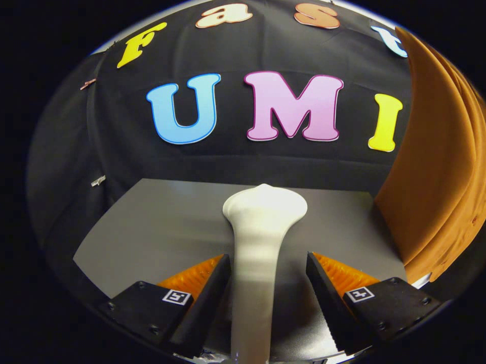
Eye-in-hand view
Question: Say how much deeper the grey table @ (158, 227) sits than point (139, 256).
Answer: 5.2 cm

Question: Say how much deeper point (203, 158) sits than point (328, 303).
Answer: 60.2 cm

Question: Say how much deeper point (183, 216) sits than the white garment steamer @ (264, 213).
Answer: 6.3 cm

Question: So how far away from us is point (331, 92) in this picture?
Answer: 44.1 cm

Question: What depth does the camera see point (352, 179) at?
Answer: 61.8 cm

Question: For this image, determine the depth of point (242, 123).
Answer: 56.5 cm

Question: how far the grey table @ (158, 227) from point (328, 303)
Answer: 25.3 cm

